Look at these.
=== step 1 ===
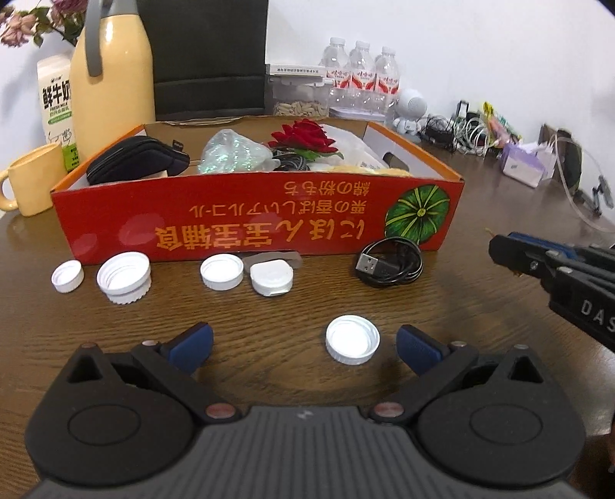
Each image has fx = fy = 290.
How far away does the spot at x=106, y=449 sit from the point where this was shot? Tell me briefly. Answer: 37 mm or so.
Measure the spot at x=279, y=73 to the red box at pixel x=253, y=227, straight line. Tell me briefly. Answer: ~352 mm
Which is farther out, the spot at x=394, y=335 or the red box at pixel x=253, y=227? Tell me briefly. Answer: Looks like the red box at pixel x=253, y=227.
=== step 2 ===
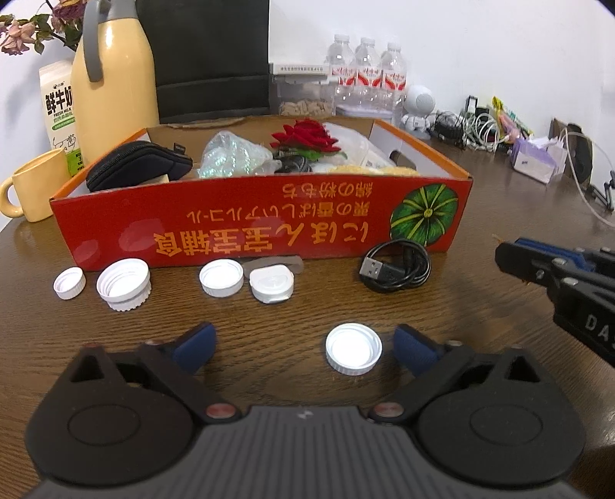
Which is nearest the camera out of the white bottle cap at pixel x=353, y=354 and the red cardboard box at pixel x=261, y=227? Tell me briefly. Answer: Looks like the white bottle cap.
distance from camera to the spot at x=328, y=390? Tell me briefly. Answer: 134 mm from the camera.
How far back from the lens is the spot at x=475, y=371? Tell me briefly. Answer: Approximately 77 mm.
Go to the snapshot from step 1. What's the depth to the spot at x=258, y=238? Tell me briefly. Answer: 203 mm from the camera.
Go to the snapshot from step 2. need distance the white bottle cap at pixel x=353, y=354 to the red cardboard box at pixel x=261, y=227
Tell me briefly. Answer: I get 101 mm.
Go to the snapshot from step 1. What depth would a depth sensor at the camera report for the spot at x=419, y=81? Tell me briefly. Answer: I'd estimate 606 mm.
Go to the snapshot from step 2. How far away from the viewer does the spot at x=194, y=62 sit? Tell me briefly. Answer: Around 393 mm.
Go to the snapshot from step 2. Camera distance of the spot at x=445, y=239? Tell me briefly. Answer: Roughly 222 mm from the viewpoint.
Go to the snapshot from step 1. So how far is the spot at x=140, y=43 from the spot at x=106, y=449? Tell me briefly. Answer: Roughly 458 mm in a straight line.
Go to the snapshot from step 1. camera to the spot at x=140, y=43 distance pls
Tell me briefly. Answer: It's roughly 272 mm from the lens.
